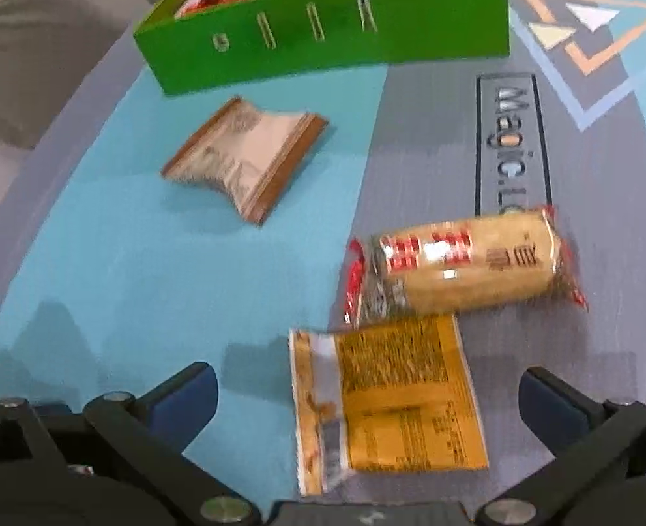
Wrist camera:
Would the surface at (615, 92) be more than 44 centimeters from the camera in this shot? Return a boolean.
false
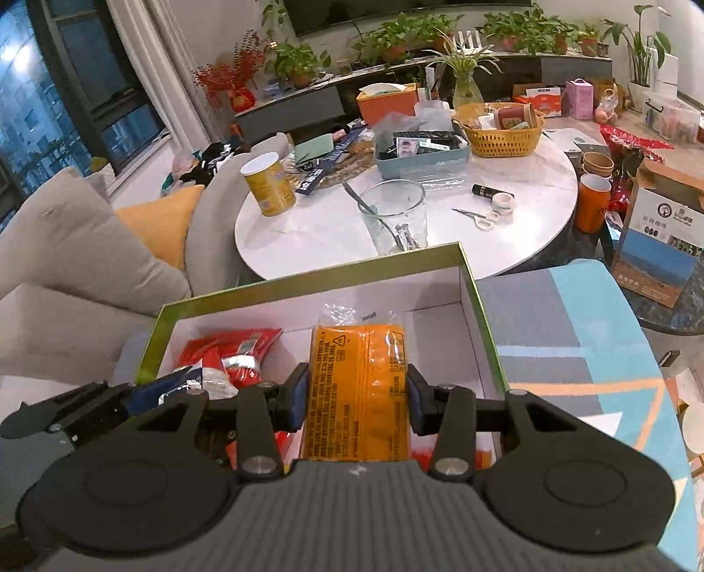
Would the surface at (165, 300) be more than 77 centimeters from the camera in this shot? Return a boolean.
false
